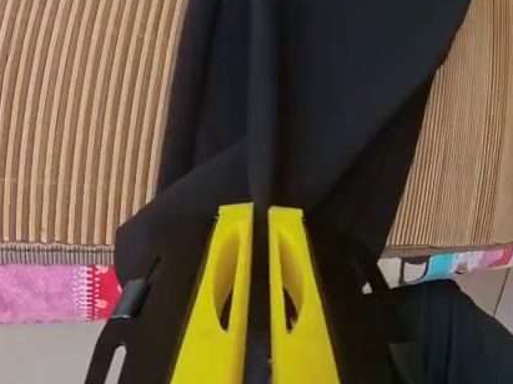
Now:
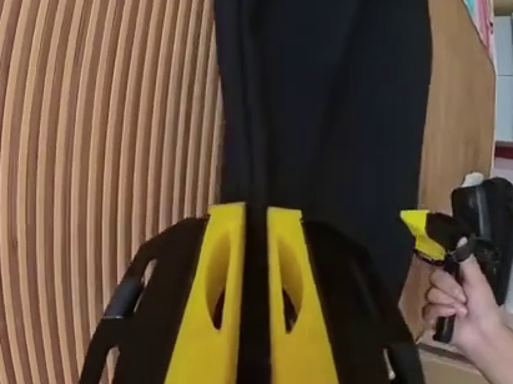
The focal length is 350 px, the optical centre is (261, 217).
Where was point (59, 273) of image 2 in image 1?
out of view
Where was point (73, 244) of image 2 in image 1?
out of view
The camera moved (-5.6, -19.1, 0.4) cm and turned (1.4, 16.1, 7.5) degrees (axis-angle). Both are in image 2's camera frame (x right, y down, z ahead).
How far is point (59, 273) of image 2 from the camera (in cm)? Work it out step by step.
Same point in image 1: out of view, so can't triangulate
Depth ≈ 13.8 cm
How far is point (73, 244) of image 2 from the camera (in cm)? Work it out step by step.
Same point in image 1: out of view, so can't triangulate
Depth ≈ 14.1 cm
